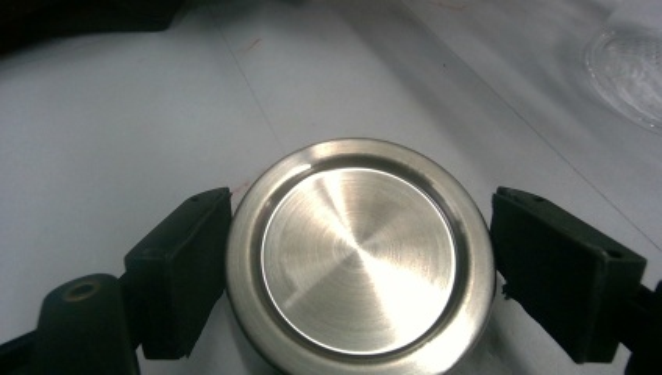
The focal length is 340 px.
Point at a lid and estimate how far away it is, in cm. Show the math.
Location: (361, 266)
Edge pixels: (228, 256), (491, 256)
Apparent size = 491 − 228 = 263 px
Physical size ≈ 6.0 cm
Depth = focal length × physical size / apparent size = 340 × 6.0 / 263 = 7.8 cm
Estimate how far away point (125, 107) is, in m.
0.143
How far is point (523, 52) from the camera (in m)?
0.157
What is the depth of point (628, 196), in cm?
11.8
